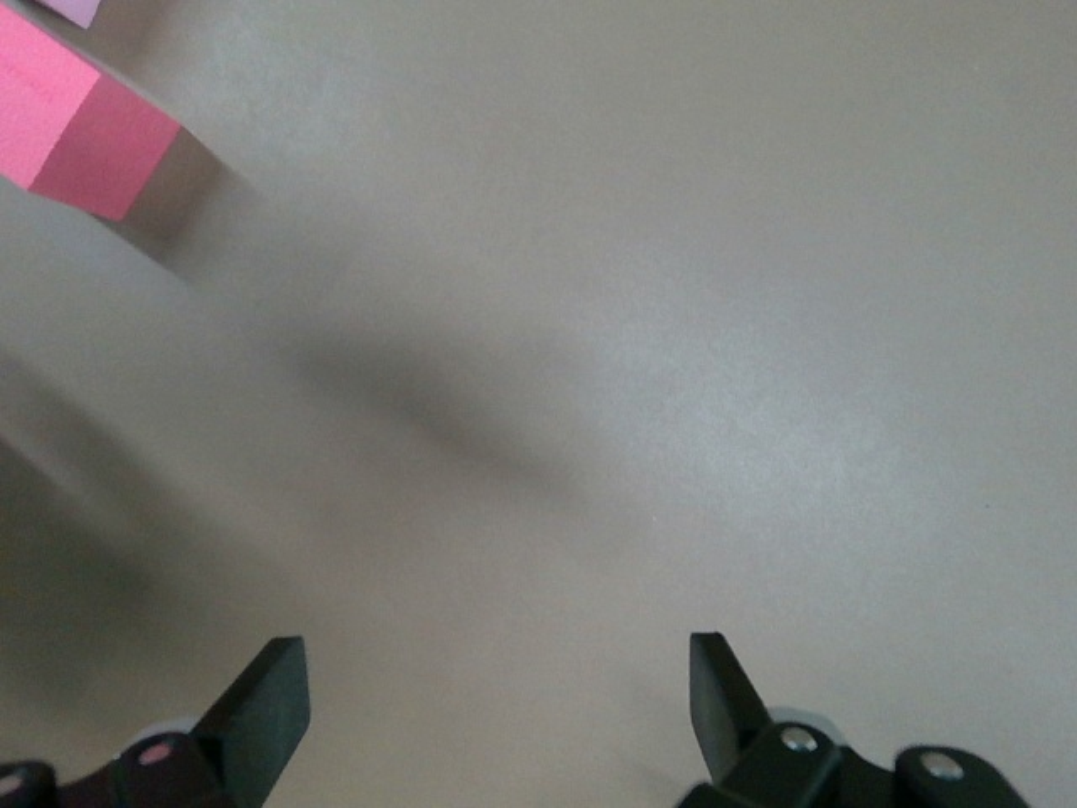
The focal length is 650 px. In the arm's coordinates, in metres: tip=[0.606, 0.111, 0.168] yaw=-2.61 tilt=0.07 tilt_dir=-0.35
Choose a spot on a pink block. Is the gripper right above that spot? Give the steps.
Pink block: pixel (84, 143)
Going straight down, the gripper lands at: (533, 502)
Error right in the image ≈ -0.195 m
Error up in the image ≈ 0.170 m
Image right, in the arm's axes = (cos(yaw), sin(yaw)) = (cos(-2.61), sin(-2.61)) = (-0.862, -0.507)
Image up, in the arm's axes = (-sin(yaw), cos(yaw)) = (0.507, -0.862)
Move = error right × image right + error up × image up = -0.195 × (-0.862, -0.507) + 0.170 × (0.507, -0.862) = (0.254, -0.048) m
New position = tip + move = (0.606, 0.111) + (0.254, -0.048) = (0.860, 0.063) m
Length of the move = √(0.254² + (-0.048)²) = 0.258 m
Lined up (within 0.02 m)? 0.258 ≥ 0.02, so no
